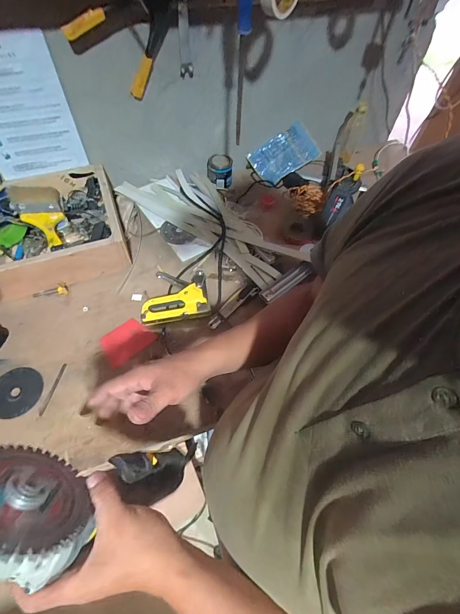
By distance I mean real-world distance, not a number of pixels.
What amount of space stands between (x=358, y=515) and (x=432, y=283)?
0.157 metres

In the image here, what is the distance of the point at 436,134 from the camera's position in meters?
1.100

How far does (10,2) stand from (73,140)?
0.269 metres

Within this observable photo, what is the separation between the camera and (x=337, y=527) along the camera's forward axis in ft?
0.674

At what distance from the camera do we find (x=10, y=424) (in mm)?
576

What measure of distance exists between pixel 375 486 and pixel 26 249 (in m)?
0.839

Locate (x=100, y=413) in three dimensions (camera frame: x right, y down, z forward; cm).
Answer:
(-17.4, 14.3, 41.5)

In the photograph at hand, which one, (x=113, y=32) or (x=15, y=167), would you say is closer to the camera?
(x=113, y=32)

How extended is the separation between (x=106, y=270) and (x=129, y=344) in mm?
206

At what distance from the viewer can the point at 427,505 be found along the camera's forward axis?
166 mm

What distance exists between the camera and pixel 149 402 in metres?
0.353

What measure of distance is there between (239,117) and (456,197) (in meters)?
1.146

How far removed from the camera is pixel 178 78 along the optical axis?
0.766 m

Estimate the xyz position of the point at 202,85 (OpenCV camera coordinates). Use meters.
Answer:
(-0.075, -0.599, 0.831)

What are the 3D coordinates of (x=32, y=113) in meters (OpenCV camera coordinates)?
(-0.451, -0.442, 0.704)

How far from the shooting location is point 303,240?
854mm

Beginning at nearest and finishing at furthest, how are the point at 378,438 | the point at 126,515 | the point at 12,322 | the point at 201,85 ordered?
the point at 378,438, the point at 126,515, the point at 12,322, the point at 201,85

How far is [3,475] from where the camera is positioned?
23.4cm

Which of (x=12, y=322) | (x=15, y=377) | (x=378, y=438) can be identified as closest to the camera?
(x=378, y=438)

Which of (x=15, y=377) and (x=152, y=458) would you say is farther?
(x=15, y=377)

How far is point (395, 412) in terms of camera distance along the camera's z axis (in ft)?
0.633

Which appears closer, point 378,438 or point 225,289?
point 378,438

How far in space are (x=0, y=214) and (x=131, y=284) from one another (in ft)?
1.120
